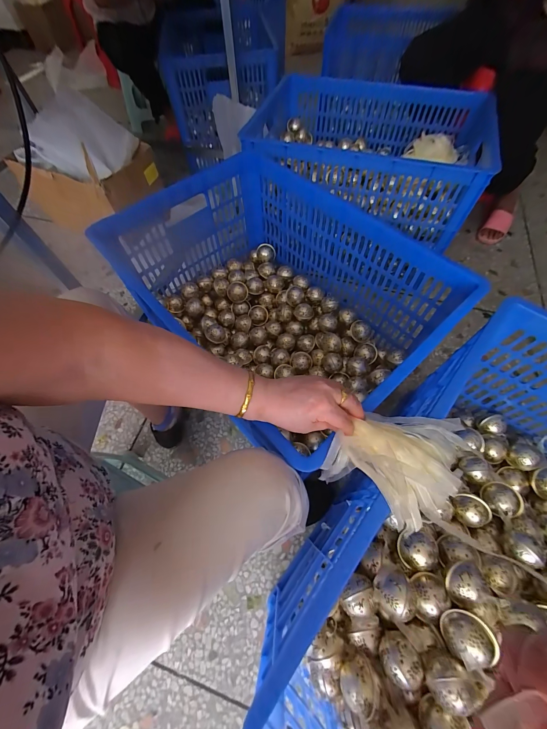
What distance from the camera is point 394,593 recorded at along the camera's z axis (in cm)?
38.8

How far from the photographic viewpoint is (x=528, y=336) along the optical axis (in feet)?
1.561

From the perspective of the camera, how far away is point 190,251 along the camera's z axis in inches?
31.55

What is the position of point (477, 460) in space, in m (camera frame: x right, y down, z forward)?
(0.402, 0.189, 0.542)

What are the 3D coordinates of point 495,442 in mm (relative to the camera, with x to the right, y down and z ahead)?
(477, 168, 591)

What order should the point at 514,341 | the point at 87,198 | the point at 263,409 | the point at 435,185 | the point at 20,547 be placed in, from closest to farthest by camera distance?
the point at 20,547
the point at 263,409
the point at 514,341
the point at 435,185
the point at 87,198

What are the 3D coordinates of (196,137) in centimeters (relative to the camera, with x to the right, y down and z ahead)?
(-40.1, -118.6, 143.6)

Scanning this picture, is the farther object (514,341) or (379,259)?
(379,259)

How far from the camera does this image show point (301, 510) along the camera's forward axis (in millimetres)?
338

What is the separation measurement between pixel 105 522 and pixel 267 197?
0.842 m

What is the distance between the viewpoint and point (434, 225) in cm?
78.0

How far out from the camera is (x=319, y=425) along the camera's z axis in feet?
1.080

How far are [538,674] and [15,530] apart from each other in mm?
283

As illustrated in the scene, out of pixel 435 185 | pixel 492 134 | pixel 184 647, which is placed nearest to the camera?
pixel 184 647

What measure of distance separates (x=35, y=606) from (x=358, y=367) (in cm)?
65.4

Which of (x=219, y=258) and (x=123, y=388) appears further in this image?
(x=219, y=258)

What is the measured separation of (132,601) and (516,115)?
1.319 m

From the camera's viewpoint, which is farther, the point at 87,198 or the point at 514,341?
the point at 87,198

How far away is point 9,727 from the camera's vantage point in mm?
134

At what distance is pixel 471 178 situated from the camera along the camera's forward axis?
0.648m

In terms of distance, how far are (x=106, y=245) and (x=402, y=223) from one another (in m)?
0.794

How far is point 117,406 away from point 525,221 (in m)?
1.725

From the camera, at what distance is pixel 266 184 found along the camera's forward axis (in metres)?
0.762
